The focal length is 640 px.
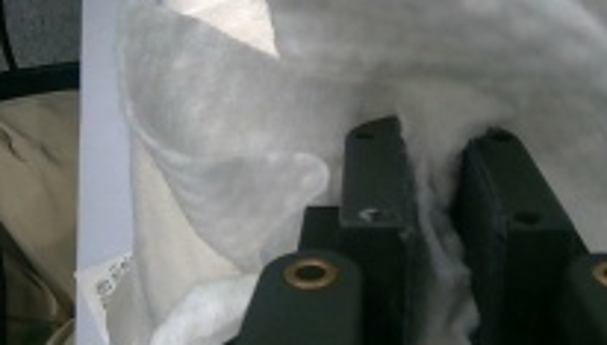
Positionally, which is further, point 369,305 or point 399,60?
point 399,60

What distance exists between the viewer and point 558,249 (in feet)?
0.249

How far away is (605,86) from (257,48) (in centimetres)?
6.0

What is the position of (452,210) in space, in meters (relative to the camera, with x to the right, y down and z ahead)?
(0.026, 0.007, 0.112)

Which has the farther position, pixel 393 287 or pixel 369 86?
pixel 369 86

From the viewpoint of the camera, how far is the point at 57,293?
45.5 centimetres

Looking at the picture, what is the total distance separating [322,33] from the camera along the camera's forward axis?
0.365ft

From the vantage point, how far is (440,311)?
9.2 centimetres

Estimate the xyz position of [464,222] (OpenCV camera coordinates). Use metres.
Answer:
(0.026, 0.008, 0.101)

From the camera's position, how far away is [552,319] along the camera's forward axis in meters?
0.076

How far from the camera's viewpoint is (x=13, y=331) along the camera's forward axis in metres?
0.429

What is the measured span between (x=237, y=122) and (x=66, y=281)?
0.373 m

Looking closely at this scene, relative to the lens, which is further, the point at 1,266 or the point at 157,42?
the point at 1,266

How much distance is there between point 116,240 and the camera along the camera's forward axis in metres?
0.321

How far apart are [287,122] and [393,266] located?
47mm

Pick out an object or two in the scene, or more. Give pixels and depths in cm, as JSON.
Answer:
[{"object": "crumpled white wet wipe", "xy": [561, 48], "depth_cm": 9.1}]

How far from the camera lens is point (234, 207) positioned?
0.122 metres
